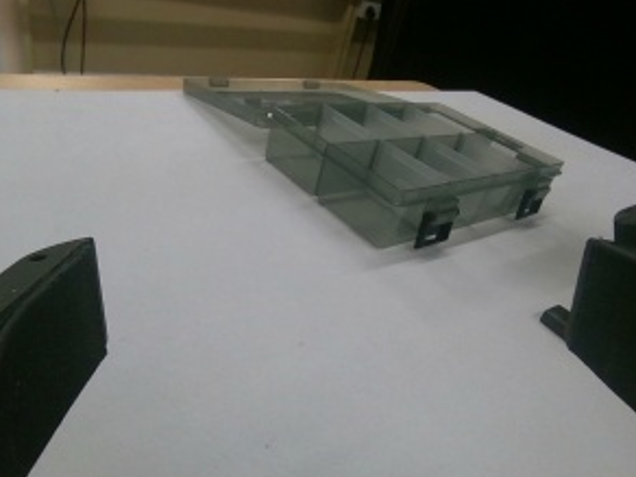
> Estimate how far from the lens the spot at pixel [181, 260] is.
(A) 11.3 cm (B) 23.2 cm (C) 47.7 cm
(B)
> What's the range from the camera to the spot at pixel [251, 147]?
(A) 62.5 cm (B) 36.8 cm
(B)
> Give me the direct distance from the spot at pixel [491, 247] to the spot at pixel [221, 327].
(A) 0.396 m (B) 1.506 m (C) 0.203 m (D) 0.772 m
(C)
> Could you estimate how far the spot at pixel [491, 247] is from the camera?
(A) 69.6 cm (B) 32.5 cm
(B)
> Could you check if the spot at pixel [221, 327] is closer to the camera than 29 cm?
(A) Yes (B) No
(A)
